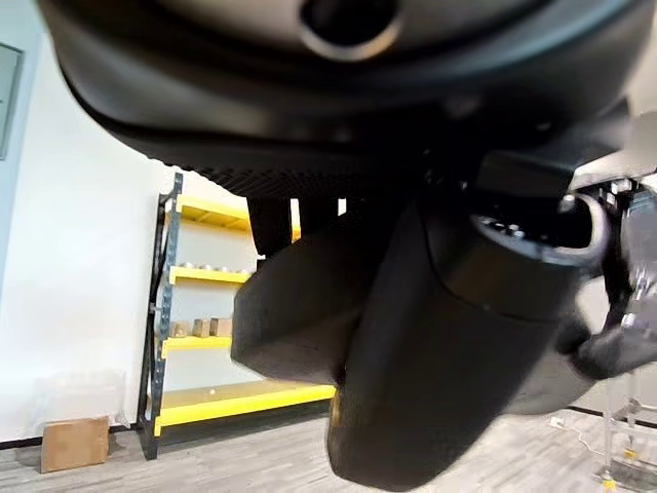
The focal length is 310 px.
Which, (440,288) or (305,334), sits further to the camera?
(305,334)

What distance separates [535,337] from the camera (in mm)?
63

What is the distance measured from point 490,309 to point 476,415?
0.098 ft

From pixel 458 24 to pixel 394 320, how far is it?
5.4cm

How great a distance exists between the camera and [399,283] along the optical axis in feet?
0.224

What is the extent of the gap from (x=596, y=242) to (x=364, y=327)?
0.052 m

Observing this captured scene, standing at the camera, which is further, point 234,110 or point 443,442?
point 443,442

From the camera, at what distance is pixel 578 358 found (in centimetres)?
12.1

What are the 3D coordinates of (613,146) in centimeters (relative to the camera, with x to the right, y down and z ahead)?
(5.5, -2.3, 6.4)

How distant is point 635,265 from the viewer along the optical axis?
12.1 centimetres

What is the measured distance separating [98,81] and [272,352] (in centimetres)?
7.8

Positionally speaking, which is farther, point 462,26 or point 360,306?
point 360,306

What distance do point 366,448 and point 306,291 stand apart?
45 millimetres

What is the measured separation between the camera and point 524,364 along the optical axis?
6.7 centimetres

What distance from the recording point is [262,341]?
0.098 meters

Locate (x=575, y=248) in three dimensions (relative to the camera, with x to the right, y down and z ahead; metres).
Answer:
(0.045, -0.002, 0.061)

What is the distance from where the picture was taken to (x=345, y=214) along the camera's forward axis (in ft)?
0.306

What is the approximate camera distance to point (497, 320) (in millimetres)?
62

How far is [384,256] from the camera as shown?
75 mm

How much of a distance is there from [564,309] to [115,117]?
9.5cm

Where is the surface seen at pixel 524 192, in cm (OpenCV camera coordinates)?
(3.4, -1.3, 6.0)
